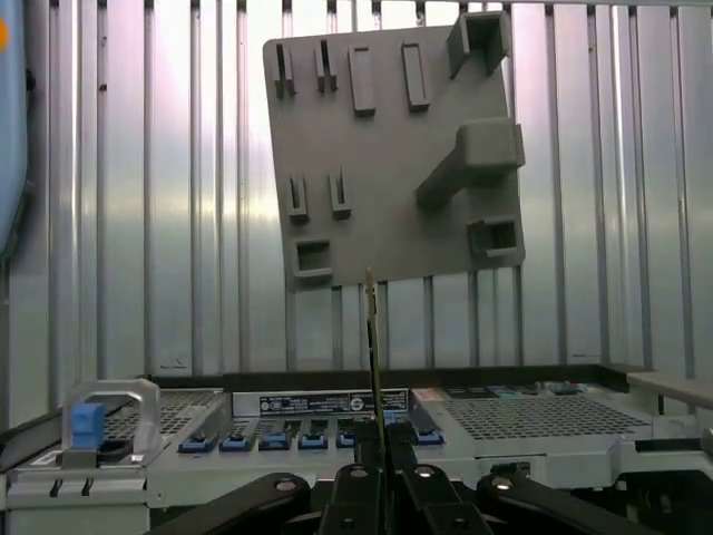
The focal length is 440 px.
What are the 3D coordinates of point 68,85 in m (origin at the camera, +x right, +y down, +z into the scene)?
(-0.247, -0.161, 0.373)

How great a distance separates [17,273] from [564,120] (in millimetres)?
493

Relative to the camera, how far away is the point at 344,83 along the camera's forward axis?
0.377 m

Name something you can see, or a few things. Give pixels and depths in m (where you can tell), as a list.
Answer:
- narrow strip (374, 347)
- fixture plate (390, 168): 0.377 m

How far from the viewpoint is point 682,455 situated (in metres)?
0.233

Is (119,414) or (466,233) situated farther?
(466,233)

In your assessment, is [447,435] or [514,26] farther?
[514,26]

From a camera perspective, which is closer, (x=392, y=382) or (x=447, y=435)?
(x=447, y=435)

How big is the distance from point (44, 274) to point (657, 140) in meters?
0.553

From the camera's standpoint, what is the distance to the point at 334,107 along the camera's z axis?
0.377m

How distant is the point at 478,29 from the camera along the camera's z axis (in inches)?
14.29

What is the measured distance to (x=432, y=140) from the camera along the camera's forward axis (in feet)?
1.246

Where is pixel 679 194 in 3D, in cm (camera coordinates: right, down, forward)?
(29.5, -7.2, 39.7)

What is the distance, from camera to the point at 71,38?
376 mm

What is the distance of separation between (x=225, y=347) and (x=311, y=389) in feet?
0.268

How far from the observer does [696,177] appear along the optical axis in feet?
1.308

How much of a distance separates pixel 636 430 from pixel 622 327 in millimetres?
171

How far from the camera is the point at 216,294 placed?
1.227ft
